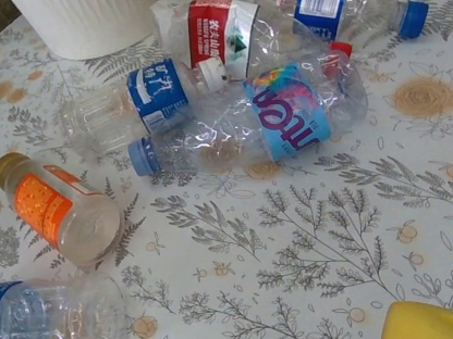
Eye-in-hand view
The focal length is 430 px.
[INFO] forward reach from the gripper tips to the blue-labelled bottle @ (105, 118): 307 millimeters
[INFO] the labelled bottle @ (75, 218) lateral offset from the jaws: left 68 millimeters
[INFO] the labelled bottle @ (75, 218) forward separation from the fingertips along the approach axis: 200 millimeters
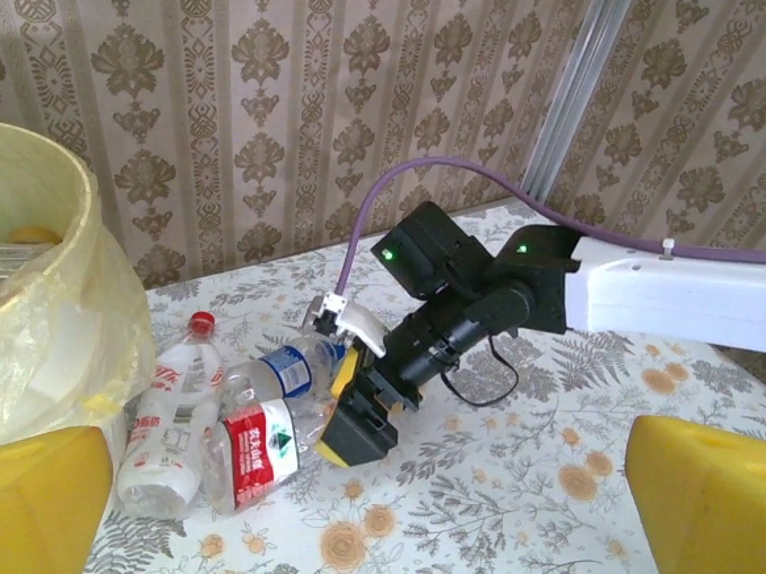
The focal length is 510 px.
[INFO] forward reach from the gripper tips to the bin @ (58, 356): 165 millimeters
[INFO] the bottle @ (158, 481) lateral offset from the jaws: left 169 millimeters
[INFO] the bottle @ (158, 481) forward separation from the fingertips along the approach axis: 236 millimeters
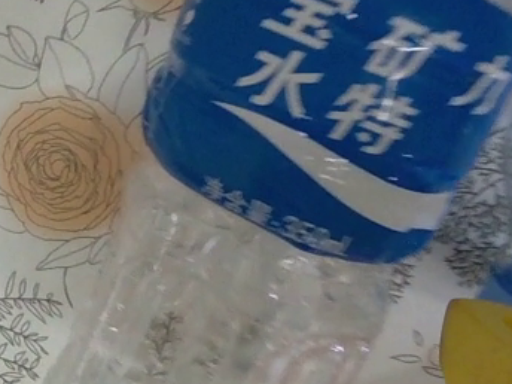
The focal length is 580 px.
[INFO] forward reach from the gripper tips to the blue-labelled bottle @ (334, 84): 10 millimeters
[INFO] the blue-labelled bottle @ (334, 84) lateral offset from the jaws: right 20 millimeters
